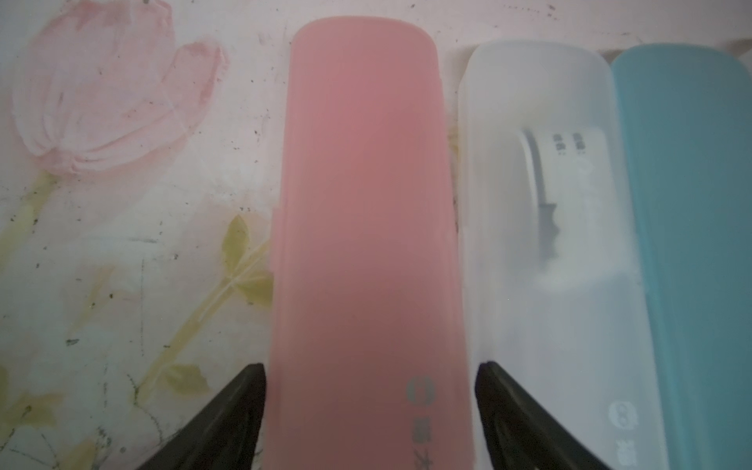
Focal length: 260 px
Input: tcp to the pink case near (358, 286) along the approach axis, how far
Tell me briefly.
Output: About 1.0 inches, forward only.
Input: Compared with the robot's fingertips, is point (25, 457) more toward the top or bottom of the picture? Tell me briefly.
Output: Point (25, 457) is nearer the bottom of the picture than the robot's fingertips.
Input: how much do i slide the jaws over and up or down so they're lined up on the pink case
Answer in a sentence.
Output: Slide 0.2 inches left and 0.7 inches up.
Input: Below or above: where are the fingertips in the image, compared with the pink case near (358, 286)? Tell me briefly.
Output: The fingertips appear below the pink case near (358, 286) in the image.
